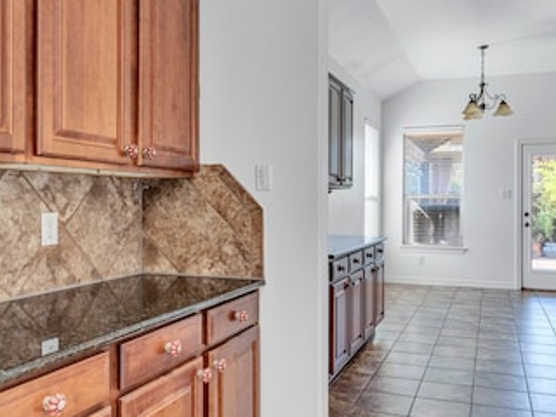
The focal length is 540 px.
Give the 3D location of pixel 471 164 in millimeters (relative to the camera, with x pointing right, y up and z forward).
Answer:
(2688, 612, 7418)

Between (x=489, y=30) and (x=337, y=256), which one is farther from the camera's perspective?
(x=489, y=30)

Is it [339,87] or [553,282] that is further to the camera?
[553,282]

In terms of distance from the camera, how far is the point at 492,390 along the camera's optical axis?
352 centimetres

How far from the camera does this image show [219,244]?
244cm

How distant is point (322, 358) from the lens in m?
2.33

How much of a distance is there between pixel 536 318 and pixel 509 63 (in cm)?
316

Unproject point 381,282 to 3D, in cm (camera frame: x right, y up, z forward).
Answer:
(96, -68, 495)

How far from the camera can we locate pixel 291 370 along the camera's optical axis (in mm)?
2329

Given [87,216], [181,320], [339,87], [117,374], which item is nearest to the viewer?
[117,374]

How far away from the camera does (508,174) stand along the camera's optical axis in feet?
23.7

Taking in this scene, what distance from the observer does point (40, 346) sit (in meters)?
1.34

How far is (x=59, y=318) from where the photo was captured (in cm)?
165

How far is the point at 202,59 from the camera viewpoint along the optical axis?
244 centimetres

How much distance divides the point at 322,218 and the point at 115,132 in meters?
0.92

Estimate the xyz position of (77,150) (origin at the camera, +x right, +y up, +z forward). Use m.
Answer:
(-0.64, 0.19, 1.75)

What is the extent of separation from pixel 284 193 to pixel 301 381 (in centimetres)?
81

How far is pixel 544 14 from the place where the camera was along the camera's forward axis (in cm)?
489

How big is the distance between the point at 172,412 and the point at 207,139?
3.92 feet

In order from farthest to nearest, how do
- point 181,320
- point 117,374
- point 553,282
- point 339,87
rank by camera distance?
1. point 553,282
2. point 339,87
3. point 181,320
4. point 117,374

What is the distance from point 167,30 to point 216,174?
0.64m

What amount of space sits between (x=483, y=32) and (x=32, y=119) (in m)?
4.97

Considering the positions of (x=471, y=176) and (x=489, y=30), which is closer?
(x=489, y=30)
